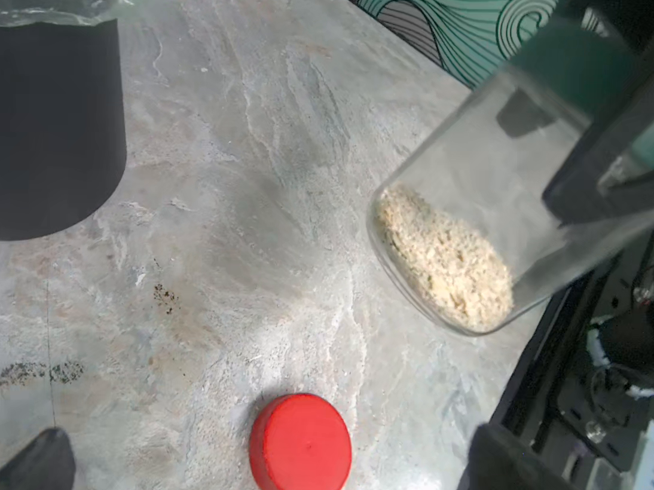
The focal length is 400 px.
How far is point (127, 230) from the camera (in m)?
0.37
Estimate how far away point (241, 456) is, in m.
0.30
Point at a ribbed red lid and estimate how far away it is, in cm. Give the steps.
Location: (299, 436)
Edge pixels: (250, 453), (351, 453)
Size in pixels = 351 - 250 = 101 px
True size ~ 7.1 cm
Distance from the camera = focal length * true size / size in pixels = 400 * 7.1 / 101 = 28.1 cm
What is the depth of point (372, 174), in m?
0.47
